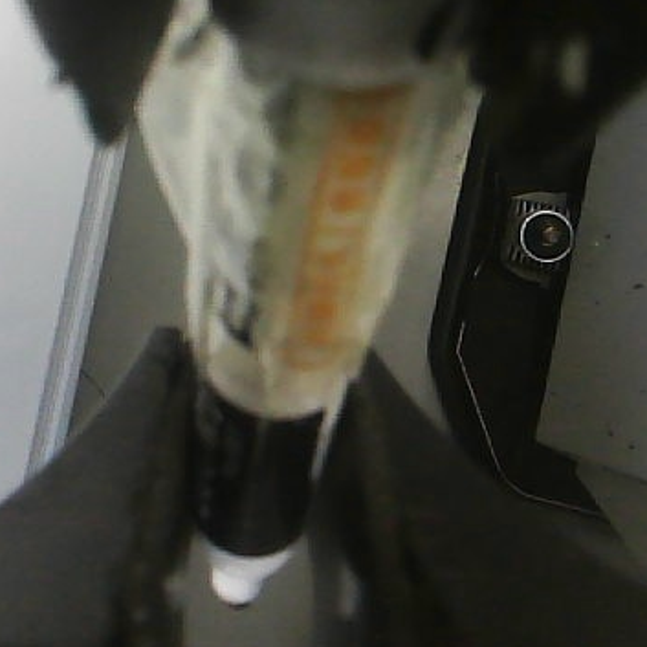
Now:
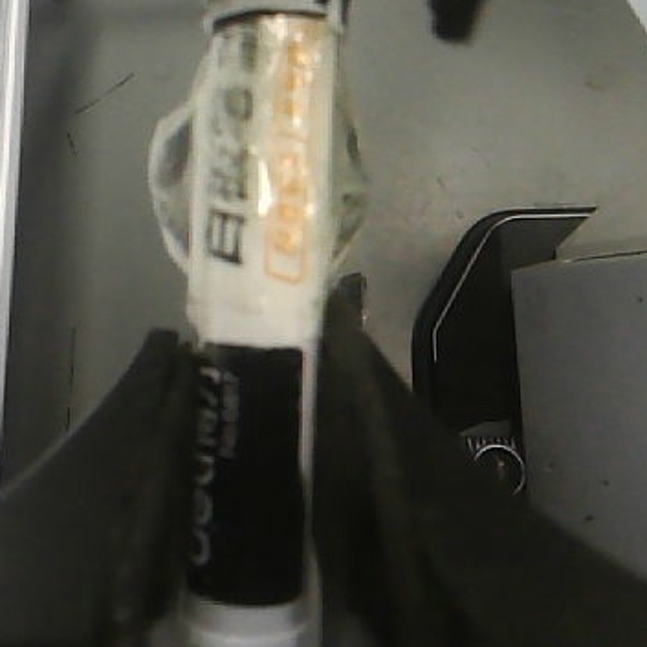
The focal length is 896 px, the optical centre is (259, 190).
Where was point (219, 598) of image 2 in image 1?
moved
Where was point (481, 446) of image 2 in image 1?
[533, 210]
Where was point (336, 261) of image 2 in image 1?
moved
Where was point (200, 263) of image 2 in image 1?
moved
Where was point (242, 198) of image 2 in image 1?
moved
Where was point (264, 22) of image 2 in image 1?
moved
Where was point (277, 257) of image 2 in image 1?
moved
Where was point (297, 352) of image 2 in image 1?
moved
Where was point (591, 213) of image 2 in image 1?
out of view
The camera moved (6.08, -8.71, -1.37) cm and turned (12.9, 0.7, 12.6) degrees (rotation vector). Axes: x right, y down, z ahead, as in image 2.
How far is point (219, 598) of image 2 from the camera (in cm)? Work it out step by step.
Match in image 1: it moved, so can't triangulate
Depth ~ 10.3 cm
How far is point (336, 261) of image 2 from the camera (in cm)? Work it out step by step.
Match in image 1: it moved, so can't triangulate
Depth ~ 11.4 cm
